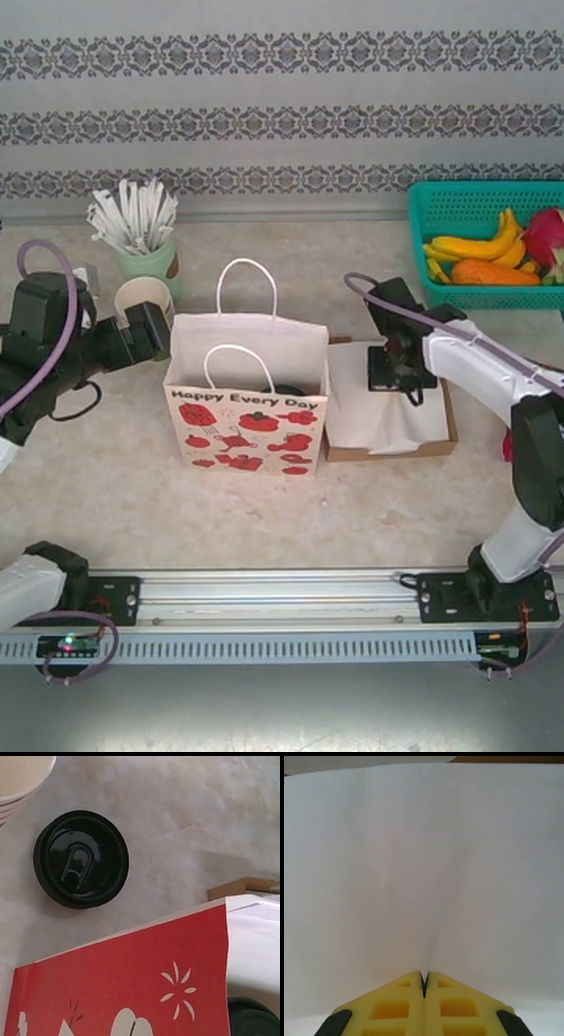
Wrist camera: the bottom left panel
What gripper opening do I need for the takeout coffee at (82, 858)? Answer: Looks like 91 mm.
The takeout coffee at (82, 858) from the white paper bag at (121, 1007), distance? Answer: Roughly 220 mm.
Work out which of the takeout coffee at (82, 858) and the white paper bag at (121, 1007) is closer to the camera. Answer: The white paper bag is closest.
